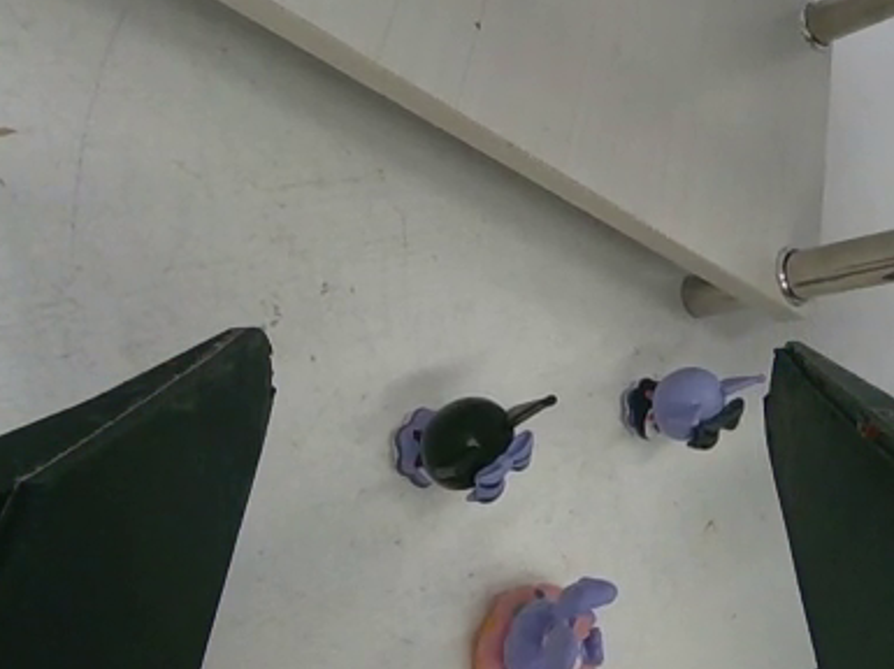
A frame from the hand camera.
[request] Do you know how far the fingertips are from the purple rabbit near column 546, row 653? A rough figure will do. Answer in a sentence.
[reply] It's 9 inches.
